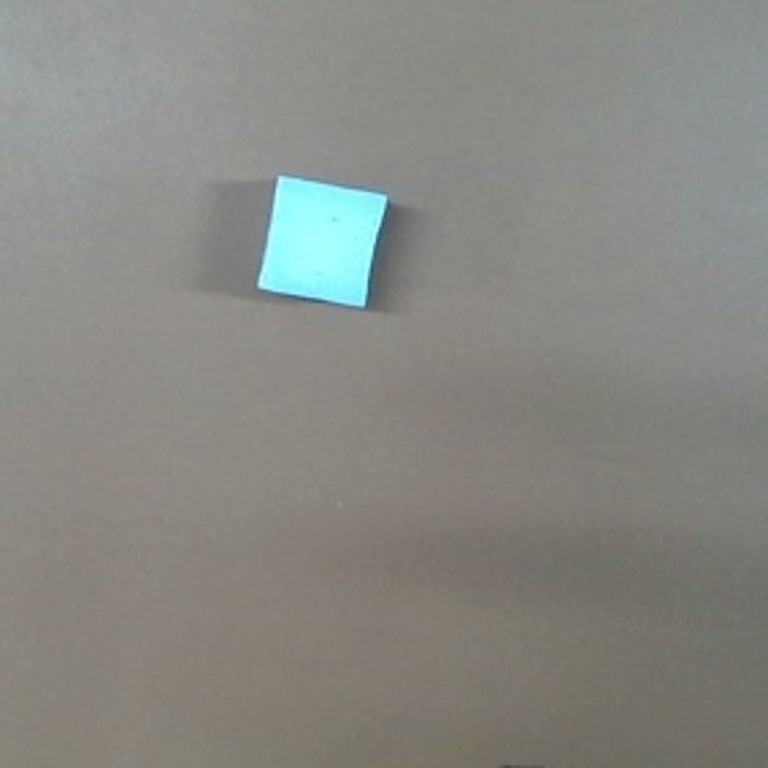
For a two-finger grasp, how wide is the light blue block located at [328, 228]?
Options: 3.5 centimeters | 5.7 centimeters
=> 5.7 centimeters
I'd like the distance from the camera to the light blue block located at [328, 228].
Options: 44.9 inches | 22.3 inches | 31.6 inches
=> 22.3 inches
